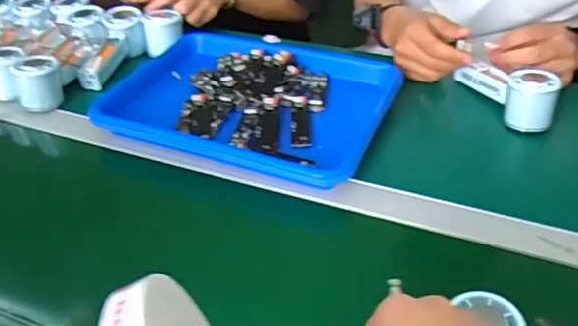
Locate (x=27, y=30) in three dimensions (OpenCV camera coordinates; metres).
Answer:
(-0.395, -0.200, 0.859)

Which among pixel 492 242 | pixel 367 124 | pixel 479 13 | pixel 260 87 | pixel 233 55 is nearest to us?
pixel 492 242

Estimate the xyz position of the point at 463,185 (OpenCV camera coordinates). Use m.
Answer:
(0.217, 0.028, 0.718)

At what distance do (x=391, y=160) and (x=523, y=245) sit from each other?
0.638 feet

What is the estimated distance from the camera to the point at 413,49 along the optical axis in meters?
0.746

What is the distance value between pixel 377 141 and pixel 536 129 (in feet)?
0.610

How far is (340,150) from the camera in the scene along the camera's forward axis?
643mm

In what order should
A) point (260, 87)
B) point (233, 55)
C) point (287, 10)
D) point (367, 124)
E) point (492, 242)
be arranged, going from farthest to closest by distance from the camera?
1. point (287, 10)
2. point (233, 55)
3. point (260, 87)
4. point (367, 124)
5. point (492, 242)

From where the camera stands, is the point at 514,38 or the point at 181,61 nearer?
the point at 514,38

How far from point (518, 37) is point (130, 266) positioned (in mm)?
640

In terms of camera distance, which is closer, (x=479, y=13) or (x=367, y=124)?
(x=367, y=124)

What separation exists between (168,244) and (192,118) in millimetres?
265

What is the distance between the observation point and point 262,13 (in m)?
1.010

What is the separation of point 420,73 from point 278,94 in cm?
19.0

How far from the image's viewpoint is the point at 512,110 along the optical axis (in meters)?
0.682

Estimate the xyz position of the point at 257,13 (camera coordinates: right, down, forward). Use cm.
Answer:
(-5.5, -26.2, 100.6)

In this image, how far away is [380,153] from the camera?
2.317ft

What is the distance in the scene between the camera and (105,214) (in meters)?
0.858

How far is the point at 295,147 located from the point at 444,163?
19.5 centimetres

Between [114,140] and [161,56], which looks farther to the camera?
[161,56]

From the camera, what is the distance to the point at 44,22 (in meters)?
0.889

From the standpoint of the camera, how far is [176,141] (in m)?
0.672

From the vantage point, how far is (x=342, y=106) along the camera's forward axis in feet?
2.390
